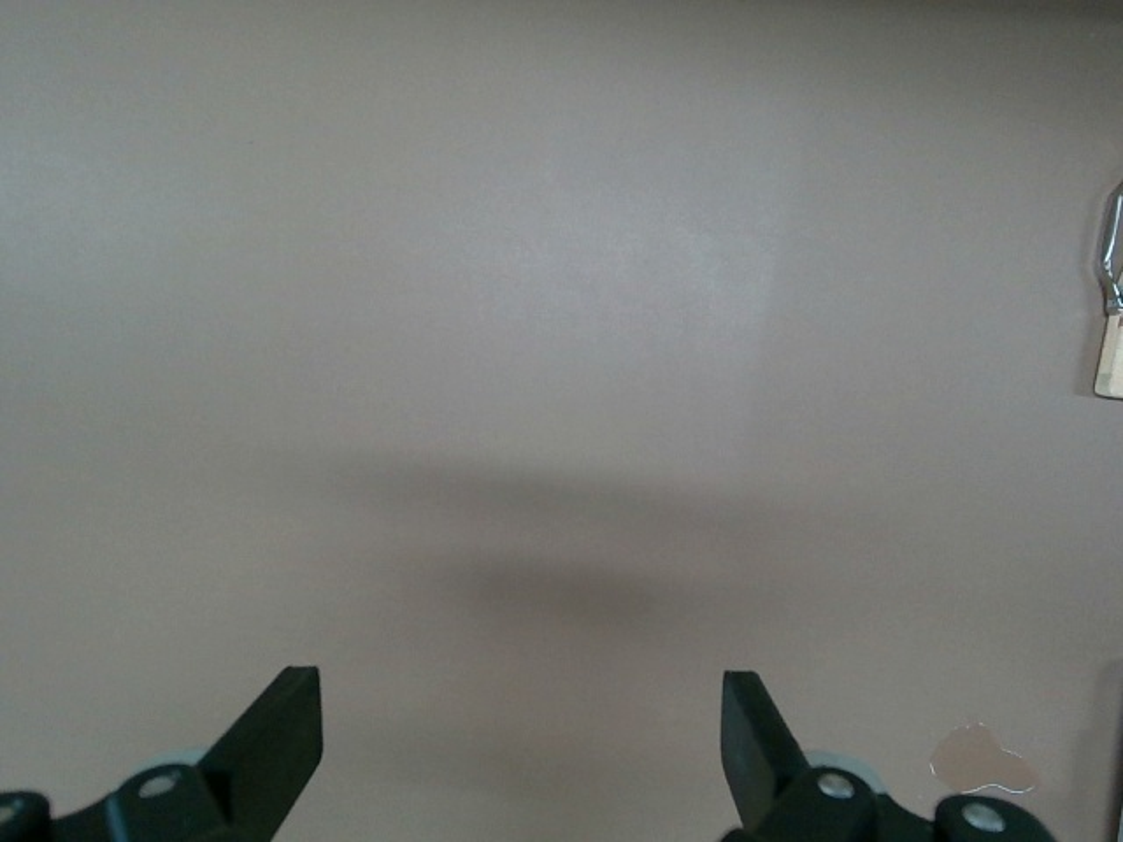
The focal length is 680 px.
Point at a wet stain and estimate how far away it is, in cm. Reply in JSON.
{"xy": [972, 762], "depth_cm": 54.0}
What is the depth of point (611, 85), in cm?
49.3
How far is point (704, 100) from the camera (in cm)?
49.2
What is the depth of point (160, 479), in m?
0.538
